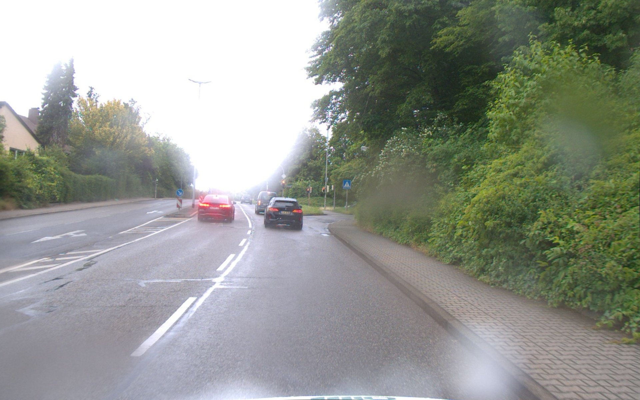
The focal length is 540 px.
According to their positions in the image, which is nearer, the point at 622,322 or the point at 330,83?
the point at 622,322

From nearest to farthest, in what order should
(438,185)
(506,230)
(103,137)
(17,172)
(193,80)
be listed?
(506,230), (438,185), (17,172), (193,80), (103,137)

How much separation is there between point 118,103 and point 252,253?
53785mm

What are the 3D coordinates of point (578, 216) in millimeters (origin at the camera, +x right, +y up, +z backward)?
(3489, -262, -7412)

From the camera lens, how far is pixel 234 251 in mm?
14926

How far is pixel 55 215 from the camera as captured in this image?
31211 millimetres

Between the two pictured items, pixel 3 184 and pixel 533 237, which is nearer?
pixel 533 237

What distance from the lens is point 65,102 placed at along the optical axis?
5913 centimetres

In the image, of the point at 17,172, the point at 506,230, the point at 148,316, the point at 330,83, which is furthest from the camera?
the point at 17,172

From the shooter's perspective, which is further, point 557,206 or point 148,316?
point 557,206

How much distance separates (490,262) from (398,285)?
184cm

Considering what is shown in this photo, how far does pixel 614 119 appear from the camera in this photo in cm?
924

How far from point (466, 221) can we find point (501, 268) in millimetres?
2588

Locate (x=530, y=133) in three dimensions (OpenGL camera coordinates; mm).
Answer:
(4305, 1262, -11263)

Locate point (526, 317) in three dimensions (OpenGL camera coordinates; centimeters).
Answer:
(252, -143, -672)

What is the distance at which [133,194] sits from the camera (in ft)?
220

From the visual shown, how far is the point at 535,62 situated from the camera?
12.1m

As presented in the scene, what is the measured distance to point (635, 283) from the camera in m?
6.15

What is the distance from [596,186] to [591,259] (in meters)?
1.20

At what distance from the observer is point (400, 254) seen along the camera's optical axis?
14066 mm

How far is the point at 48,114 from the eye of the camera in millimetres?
59964

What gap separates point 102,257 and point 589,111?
10969mm

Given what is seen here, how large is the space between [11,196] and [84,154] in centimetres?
3373
